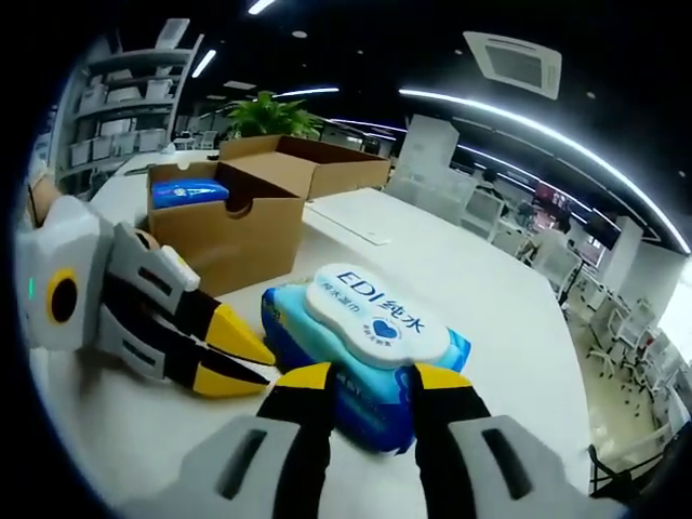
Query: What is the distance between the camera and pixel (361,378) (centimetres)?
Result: 10.7 cm
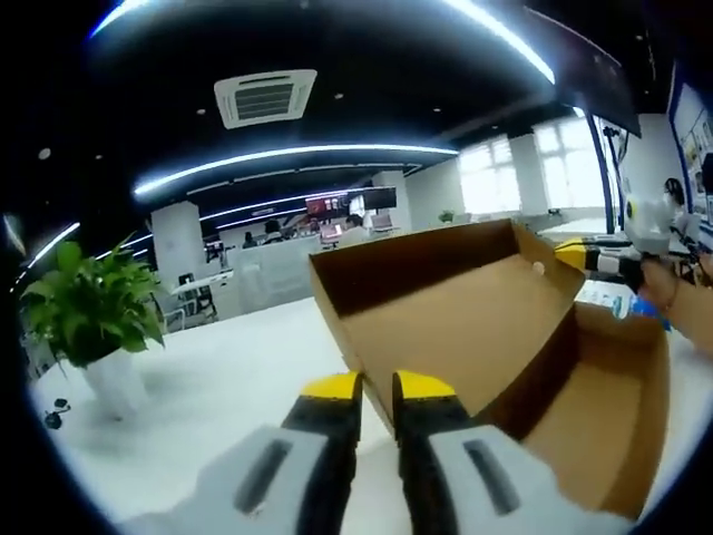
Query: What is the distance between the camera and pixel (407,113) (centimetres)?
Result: 290.6 cm
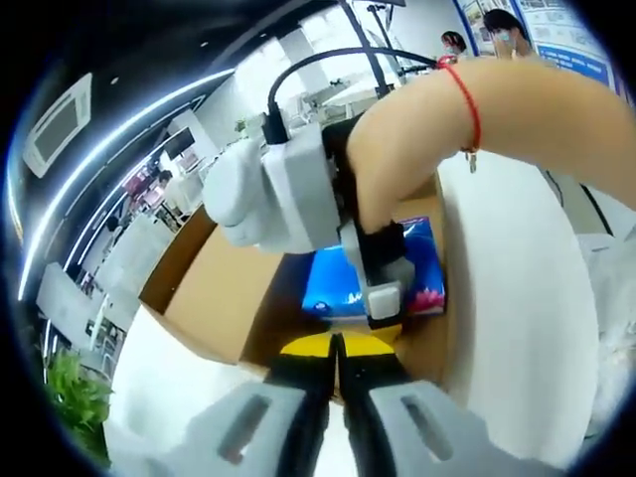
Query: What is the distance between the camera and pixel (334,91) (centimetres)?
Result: 343.9 cm
